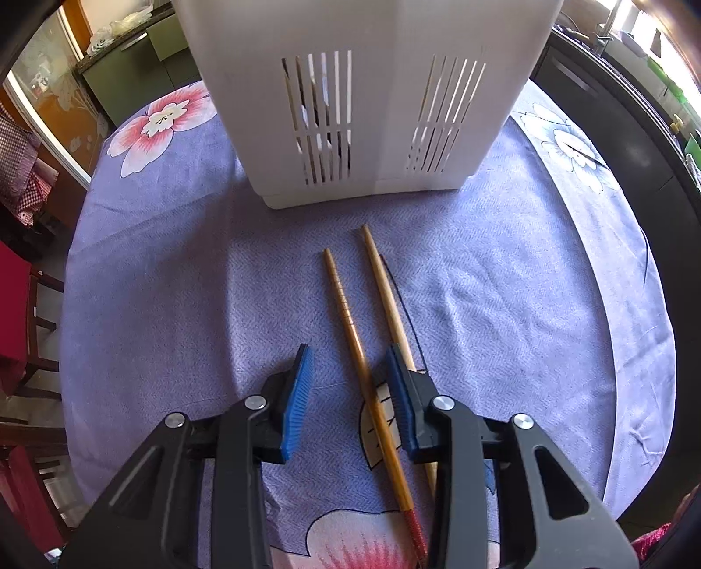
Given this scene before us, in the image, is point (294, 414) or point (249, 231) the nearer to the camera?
point (294, 414)

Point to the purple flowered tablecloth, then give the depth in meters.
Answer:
(175, 285), 0.139 meters

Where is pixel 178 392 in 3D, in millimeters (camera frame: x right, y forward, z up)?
(-94, 119, -59)

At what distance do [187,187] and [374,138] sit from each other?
0.14 metres

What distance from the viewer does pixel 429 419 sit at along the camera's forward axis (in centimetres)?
7.2

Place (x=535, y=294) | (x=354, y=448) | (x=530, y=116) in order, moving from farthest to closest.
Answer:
(x=530, y=116), (x=535, y=294), (x=354, y=448)

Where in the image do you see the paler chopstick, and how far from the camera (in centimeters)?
(384,285), 13.5 centimeters

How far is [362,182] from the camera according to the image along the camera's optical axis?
0.14m

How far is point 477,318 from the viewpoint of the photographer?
5.24 inches

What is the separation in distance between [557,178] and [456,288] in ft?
0.53

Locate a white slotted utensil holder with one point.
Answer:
[351, 110]

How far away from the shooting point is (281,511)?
0.328 ft

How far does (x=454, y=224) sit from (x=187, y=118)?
26.2 cm

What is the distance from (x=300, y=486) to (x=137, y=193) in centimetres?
24.2

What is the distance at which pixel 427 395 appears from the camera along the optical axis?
0.08 metres

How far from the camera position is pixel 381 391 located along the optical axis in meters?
0.12

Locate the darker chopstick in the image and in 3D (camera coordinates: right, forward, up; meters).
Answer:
(346, 315), at (-0.001, 0.132, -0.014)

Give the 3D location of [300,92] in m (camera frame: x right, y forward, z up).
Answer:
(-0.018, 0.079, 0.071)

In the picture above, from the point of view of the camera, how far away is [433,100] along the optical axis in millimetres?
88

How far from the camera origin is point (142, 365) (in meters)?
0.12

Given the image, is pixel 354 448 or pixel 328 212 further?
pixel 328 212
